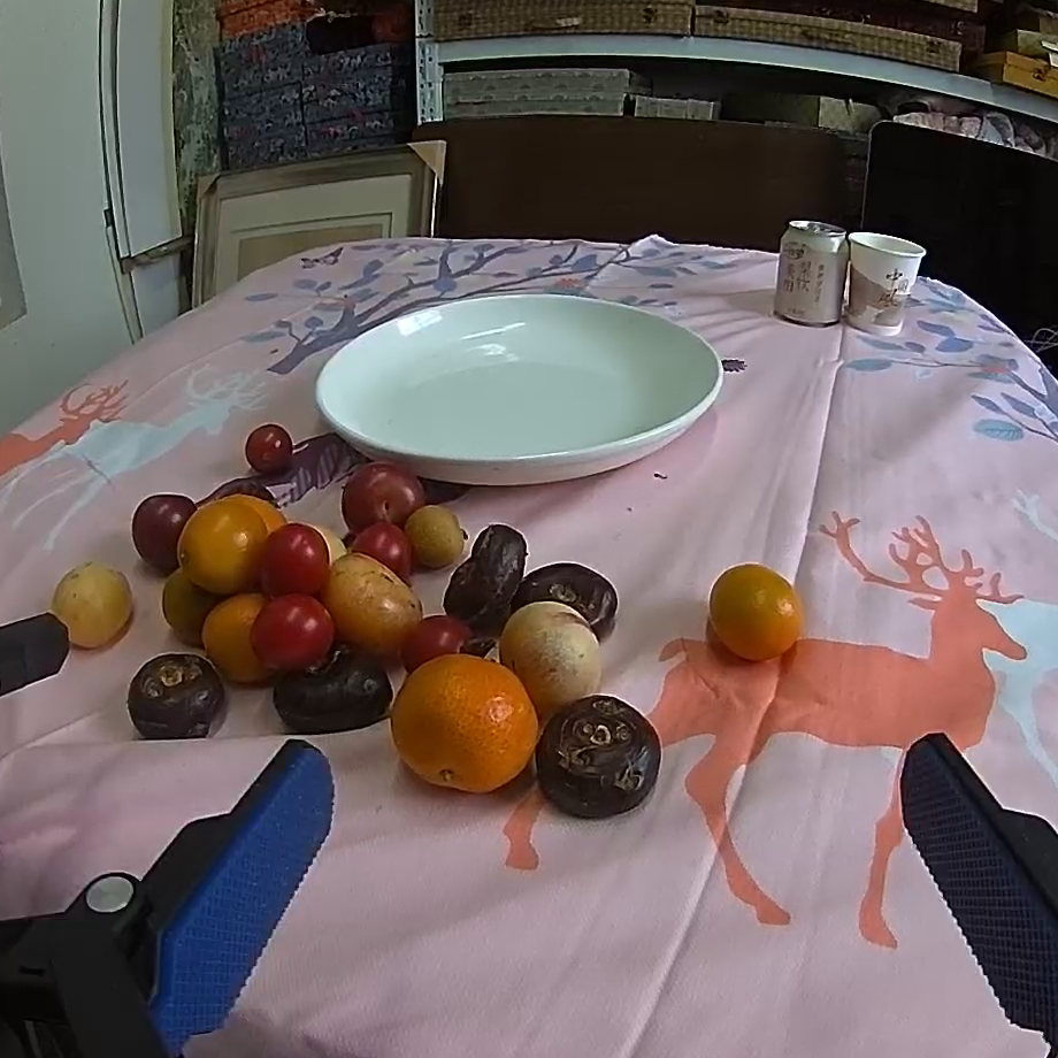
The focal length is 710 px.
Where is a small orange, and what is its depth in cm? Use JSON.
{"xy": [753, 610], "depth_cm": 26.9}
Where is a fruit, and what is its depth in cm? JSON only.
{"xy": [89, 604], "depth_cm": 25.5}
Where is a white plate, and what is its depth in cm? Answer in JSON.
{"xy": [498, 391], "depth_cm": 46.5}
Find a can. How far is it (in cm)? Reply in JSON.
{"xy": [811, 277], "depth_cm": 59.4}
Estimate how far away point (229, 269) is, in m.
1.402
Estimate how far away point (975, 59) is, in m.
1.058
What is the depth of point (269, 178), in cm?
133.5
